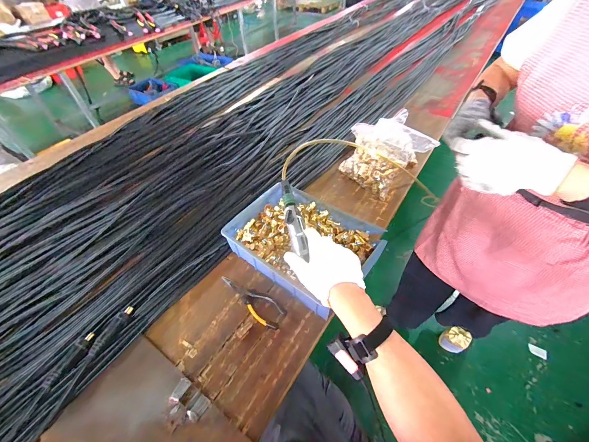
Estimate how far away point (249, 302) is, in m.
0.536
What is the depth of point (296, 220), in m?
0.543
